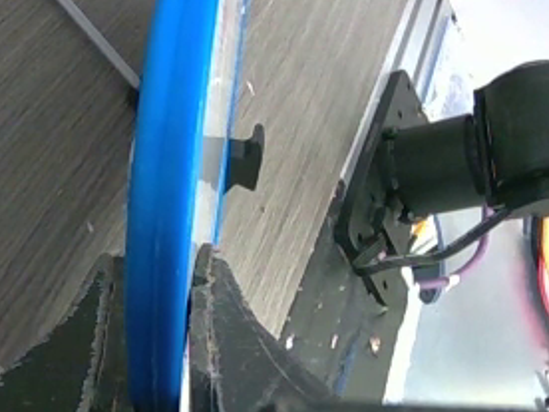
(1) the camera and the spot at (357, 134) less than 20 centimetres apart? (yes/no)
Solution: No
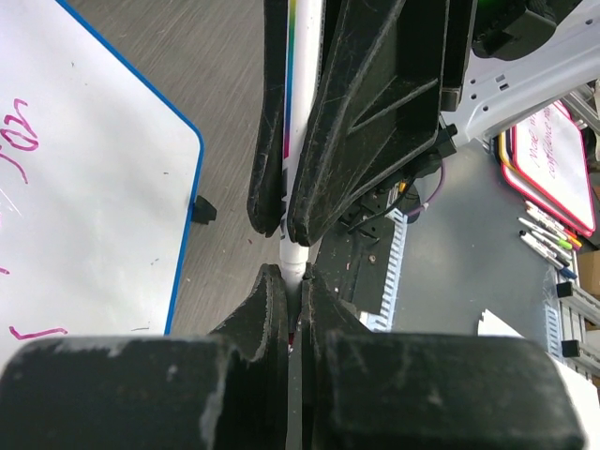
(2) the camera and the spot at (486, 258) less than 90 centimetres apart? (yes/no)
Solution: Yes
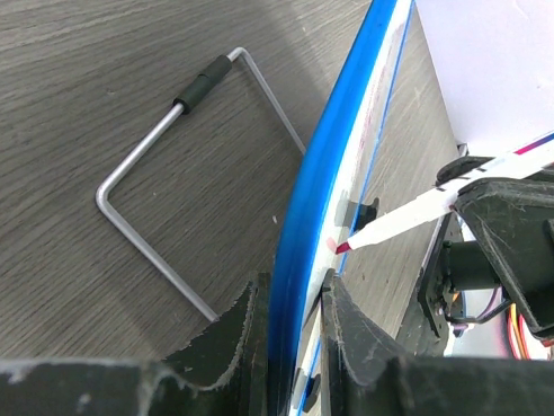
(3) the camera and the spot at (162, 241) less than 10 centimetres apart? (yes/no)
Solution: No
